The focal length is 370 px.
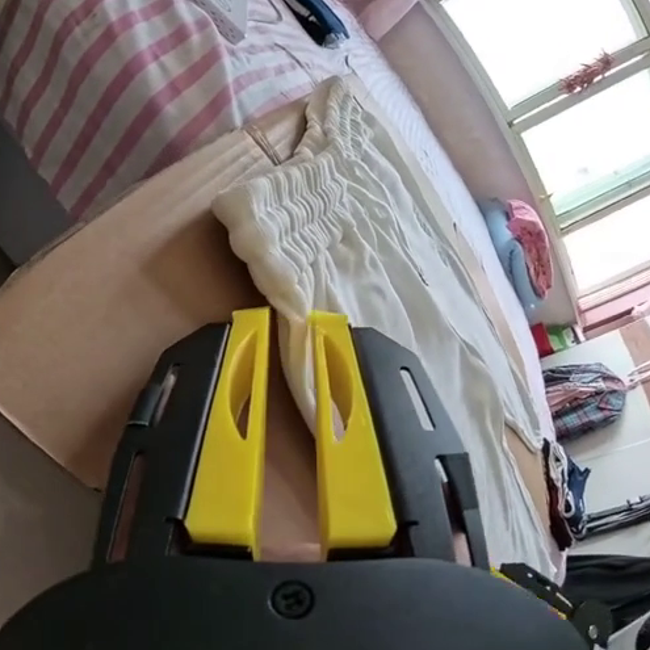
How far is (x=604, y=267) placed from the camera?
329.9cm

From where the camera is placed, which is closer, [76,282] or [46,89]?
[76,282]

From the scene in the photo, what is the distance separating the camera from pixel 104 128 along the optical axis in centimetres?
32.9

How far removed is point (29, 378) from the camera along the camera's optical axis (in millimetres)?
127

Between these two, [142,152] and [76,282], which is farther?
[142,152]

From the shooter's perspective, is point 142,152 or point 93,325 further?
point 142,152

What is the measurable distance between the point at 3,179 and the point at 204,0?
48.5 centimetres

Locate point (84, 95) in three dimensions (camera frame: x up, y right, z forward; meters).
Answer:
(0.256, -0.259, 0.303)

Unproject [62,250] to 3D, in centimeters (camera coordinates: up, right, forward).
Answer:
(3.8, -13.2, 15.4)

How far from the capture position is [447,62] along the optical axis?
2.27m

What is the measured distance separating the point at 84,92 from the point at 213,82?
0.486 feet

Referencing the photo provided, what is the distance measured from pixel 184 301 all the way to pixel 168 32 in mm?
346

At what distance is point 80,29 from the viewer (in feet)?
0.84

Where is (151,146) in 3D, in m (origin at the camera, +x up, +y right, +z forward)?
(0.194, -0.183, 0.341)

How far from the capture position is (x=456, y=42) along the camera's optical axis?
2.18 m

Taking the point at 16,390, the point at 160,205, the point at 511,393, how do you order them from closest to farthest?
the point at 16,390 → the point at 160,205 → the point at 511,393

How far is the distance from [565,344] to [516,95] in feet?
7.59

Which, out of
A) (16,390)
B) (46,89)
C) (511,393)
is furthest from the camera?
(511,393)

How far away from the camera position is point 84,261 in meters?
0.16

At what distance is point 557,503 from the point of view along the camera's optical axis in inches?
46.85

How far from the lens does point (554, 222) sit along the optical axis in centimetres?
301.8

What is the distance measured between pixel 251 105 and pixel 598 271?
4.21 meters

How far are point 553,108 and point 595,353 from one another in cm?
215.0
